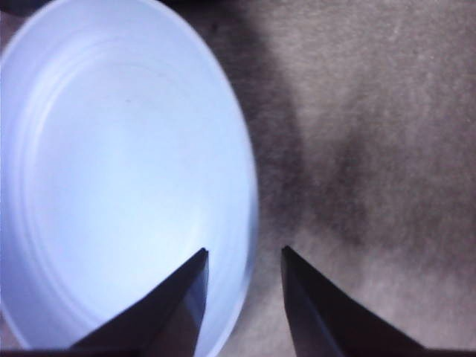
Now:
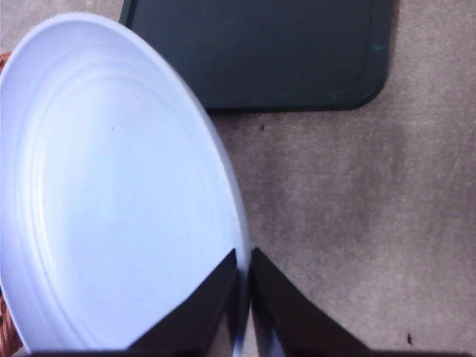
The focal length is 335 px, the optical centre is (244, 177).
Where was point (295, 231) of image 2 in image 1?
[268, 199]
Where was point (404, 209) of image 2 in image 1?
[448, 168]
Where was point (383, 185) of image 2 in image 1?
[413, 126]
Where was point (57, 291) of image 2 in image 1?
out of view
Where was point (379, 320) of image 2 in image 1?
hidden
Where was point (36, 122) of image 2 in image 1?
out of view
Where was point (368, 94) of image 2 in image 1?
out of view
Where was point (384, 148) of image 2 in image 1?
[420, 57]
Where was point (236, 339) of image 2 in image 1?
on the gripper
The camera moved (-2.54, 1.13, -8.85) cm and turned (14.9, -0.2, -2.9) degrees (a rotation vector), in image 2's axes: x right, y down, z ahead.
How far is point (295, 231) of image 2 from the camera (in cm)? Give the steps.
Match in image 1: (268, 199)
Lens distortion: small
With the camera's turn undone = (268, 199) rotated by (-14.9, 0.2, 2.9) degrees = (267, 291)
Disparity in y = 291 - 231 = 60 px
Pixels from centre = 291 - 177 = 114 px
Depth = (focal length * move down - pixels from centre * move ahead) / disparity = (335 * 1.13 - 114 * (-8.85)) / 60 = (378.55 - (-1008.9)) / 60 = 1387.45 / 60 = 23.1 cm
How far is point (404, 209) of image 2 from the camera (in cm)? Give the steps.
Match in image 1: (448, 168)
Lens distortion: small
With the camera's turn undone = (448, 168) rotated by (-14.9, 0.2, 2.9) degrees = (454, 268)
Disparity in y = 268 - 209 = 59 px
Pixels from centre = 268 - 177 = 91 px
Depth = (focal length * move down - pixels from centre * move ahead) / disparity = (335 * 1.13 - 91 * (-8.85)) / 59 = (378.55 - (-805.35)) / 59 = 1183.9 / 59 = 20.1 cm
